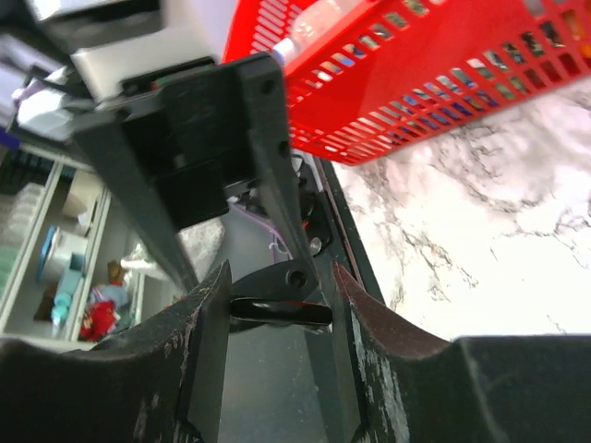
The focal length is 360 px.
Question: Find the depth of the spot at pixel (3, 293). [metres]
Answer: 1.83 m or so.

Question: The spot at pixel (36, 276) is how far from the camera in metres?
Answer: That's 2.07 m.

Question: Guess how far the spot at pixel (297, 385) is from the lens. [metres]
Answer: It's 0.55 m away.

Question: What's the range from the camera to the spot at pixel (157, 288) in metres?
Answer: Approximately 2.49 m.

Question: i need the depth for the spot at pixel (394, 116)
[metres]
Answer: The spot at pixel (394, 116) sits about 0.44 m away.

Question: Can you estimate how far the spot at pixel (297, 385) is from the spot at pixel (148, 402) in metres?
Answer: The distance is about 0.54 m.

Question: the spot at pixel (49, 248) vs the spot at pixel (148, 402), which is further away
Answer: The spot at pixel (49, 248) is the more distant one.

